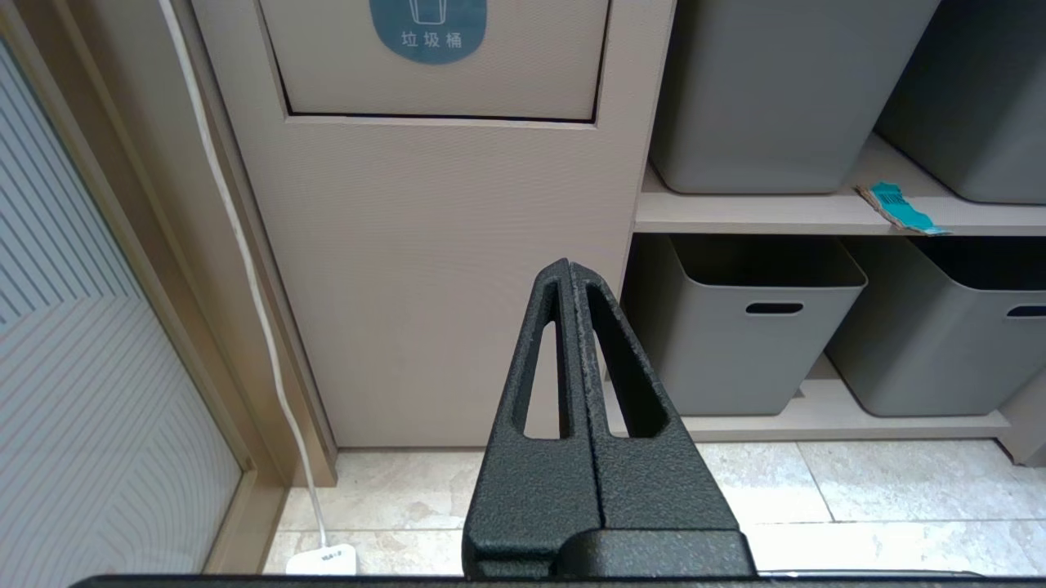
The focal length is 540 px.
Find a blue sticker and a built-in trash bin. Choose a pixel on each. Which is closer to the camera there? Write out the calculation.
Blue sticker: at (430, 29), depth ≈ 47.7 cm
Built-in trash bin: at (739, 299), depth ≈ 71.9 cm
Depths: 47.7 < 71.9
Closer: blue sticker
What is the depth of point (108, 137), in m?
0.454
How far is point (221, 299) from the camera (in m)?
0.611
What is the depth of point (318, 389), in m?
0.789
